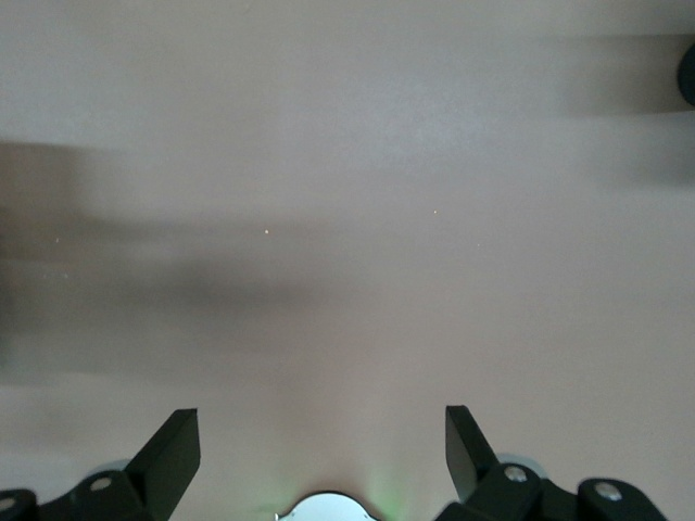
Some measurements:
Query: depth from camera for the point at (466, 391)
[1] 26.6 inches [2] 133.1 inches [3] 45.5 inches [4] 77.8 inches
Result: 1
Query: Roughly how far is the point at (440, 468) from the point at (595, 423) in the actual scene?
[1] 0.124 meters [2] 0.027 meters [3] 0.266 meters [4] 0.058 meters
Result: 3
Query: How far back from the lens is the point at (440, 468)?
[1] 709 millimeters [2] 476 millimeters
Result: 1
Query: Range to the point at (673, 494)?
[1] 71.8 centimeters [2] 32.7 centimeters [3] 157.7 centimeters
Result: 1
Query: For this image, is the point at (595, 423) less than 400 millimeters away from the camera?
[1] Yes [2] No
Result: 2
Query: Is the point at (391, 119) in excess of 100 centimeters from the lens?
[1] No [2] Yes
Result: 1
